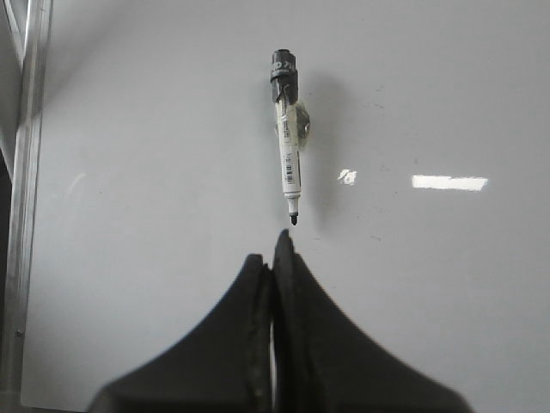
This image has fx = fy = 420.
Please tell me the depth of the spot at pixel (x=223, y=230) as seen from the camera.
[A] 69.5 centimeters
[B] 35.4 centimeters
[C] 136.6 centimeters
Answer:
[B]
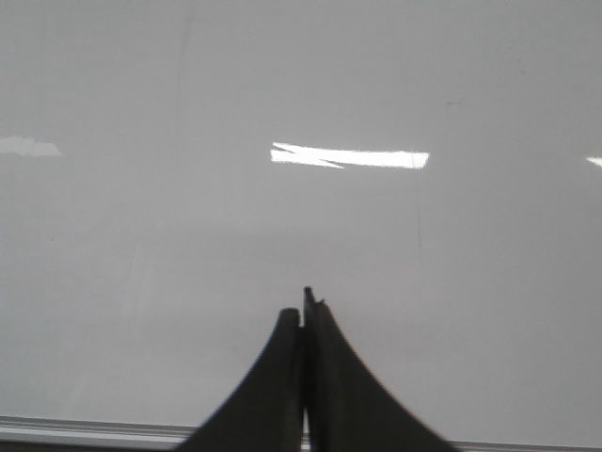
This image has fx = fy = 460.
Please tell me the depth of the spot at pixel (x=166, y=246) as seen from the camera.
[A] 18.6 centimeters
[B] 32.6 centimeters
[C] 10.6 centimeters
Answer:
[B]
